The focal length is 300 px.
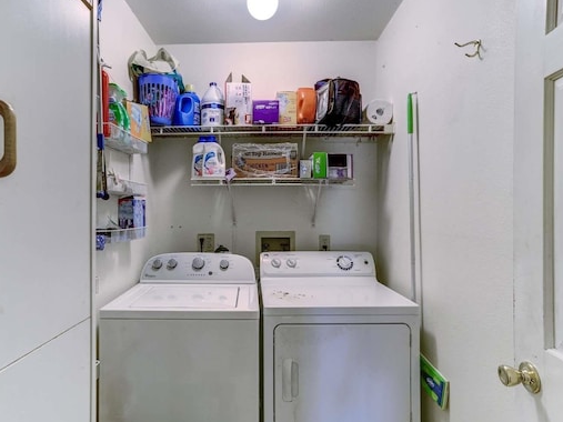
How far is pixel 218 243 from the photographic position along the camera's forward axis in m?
2.08

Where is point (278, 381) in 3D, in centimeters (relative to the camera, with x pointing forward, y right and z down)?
(132, -2, 77)

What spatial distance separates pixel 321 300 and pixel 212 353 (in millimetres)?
567

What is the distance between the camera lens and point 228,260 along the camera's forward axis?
6.04 ft

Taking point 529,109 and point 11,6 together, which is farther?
point 529,109

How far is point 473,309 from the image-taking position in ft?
3.83

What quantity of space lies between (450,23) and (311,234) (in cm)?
135

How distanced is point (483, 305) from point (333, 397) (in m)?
0.72

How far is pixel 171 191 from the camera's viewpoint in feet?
6.76

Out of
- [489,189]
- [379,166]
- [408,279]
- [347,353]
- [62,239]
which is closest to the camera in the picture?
[62,239]

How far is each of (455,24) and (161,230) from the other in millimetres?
1939

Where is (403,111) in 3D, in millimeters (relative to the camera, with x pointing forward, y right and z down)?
(1754, 679, -560)

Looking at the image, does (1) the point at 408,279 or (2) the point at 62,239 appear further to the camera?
(1) the point at 408,279

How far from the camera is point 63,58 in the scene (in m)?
0.74

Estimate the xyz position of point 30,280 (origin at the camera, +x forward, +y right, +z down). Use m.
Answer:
(0.61, -0.56, 0.15)

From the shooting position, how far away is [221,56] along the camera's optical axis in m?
2.10

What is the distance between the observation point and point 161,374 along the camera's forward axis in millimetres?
1259

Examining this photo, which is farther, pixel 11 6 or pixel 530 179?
pixel 530 179

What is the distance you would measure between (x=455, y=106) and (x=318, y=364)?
124 centimetres

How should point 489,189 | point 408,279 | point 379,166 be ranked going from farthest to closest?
point 379,166 → point 408,279 → point 489,189

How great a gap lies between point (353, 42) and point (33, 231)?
2263 mm

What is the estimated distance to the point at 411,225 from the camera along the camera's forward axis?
162 cm

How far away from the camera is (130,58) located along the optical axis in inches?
66.2
